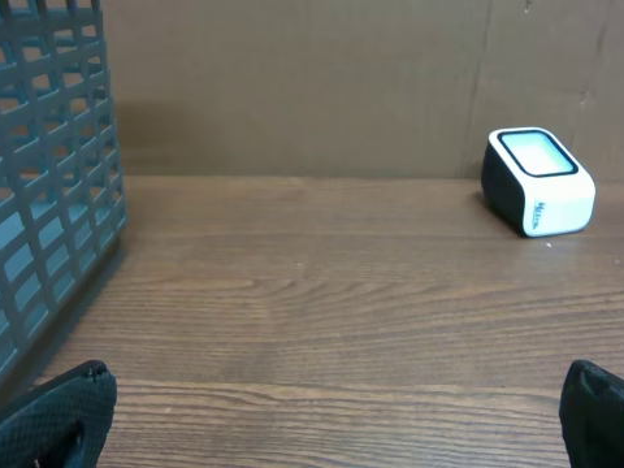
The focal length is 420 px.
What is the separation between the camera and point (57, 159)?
12.17 inches

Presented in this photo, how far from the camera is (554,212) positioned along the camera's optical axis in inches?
17.54

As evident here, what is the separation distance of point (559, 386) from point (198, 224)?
1.498ft

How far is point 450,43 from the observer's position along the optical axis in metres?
0.52

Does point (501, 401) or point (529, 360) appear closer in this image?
point (501, 401)

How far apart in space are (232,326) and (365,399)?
127 millimetres

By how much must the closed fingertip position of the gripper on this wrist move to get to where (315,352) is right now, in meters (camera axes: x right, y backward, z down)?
(-0.001, -0.226, 0.057)

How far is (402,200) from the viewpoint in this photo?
0.54 metres

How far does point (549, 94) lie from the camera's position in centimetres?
54.0

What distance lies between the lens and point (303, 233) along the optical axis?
1.564ft

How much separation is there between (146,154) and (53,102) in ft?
1.20

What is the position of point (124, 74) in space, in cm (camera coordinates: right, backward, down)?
(-25.8, -59.1, -22.0)

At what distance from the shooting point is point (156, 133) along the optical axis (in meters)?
0.63

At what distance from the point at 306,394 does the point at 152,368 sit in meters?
0.12

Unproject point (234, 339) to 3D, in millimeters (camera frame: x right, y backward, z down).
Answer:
(-61, -337, 84)

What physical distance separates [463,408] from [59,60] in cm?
36.2

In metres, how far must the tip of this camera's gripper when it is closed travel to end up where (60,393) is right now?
0.05

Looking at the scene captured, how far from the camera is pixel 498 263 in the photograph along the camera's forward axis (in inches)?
16.36

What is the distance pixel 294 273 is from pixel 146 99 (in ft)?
1.22

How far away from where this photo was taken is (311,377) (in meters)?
0.30

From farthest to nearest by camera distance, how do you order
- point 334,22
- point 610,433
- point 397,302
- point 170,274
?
point 334,22 → point 170,274 → point 397,302 → point 610,433

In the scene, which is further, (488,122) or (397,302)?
(488,122)

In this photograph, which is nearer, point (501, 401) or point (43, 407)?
point (43, 407)

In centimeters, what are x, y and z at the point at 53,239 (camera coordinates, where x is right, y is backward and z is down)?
(-18.0, -30.1, 0.4)

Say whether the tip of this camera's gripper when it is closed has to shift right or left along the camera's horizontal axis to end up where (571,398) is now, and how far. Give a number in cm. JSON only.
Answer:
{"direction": "right", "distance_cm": 4.8}

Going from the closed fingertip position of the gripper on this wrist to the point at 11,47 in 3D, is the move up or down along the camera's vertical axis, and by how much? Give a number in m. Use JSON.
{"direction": "up", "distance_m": 0.140}

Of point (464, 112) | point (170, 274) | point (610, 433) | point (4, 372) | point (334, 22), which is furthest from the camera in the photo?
point (464, 112)
